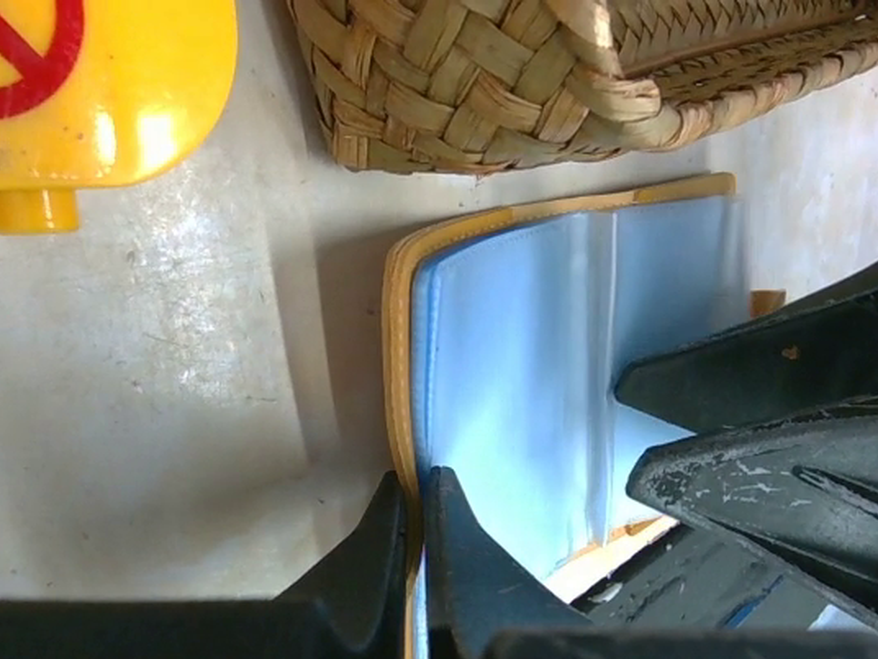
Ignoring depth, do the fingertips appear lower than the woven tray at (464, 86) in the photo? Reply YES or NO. YES
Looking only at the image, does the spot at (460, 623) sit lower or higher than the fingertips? lower
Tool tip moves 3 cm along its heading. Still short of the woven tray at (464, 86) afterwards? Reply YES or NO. NO
